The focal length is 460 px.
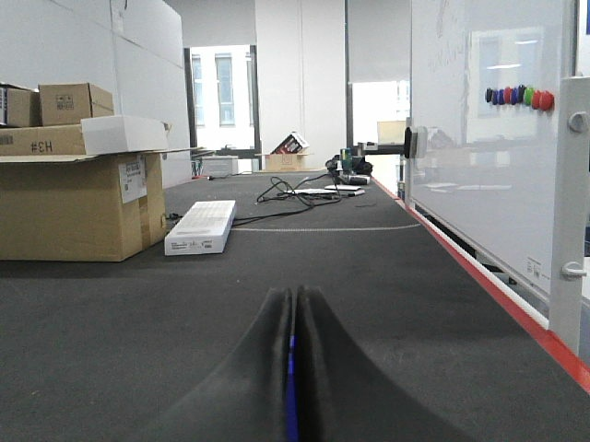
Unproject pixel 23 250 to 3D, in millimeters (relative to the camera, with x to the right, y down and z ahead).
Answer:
(-632, 105, 1074)

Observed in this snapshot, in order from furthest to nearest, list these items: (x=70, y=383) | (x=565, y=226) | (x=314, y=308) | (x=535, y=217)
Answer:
(x=535, y=217) > (x=565, y=226) > (x=70, y=383) > (x=314, y=308)

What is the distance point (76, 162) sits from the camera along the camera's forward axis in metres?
0.92

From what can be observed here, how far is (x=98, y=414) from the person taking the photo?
47.6 cm

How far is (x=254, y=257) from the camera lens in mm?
1060

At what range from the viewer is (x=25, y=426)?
0.46 meters

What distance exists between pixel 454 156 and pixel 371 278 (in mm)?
458

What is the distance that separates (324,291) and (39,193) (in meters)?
0.69

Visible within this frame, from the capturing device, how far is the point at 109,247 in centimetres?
104.6

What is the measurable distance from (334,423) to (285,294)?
5.4cm

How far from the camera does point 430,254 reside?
40.78 inches

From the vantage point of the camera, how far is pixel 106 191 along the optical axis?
1.02 meters

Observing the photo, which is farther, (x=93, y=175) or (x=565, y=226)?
(x=93, y=175)

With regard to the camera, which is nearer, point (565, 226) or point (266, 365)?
point (266, 365)

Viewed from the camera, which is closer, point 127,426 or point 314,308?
point 314,308

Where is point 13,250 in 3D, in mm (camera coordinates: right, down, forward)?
(-657, 103, 1077)

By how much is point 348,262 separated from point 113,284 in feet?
1.58

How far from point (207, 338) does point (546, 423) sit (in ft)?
1.37

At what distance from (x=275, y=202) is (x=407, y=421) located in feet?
6.06

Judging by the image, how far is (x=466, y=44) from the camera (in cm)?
104.3

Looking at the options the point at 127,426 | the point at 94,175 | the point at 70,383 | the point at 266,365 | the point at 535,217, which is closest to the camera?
the point at 266,365

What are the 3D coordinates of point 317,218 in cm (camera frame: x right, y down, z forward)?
(7.6, 4.2, 151.4)

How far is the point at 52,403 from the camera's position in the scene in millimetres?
496
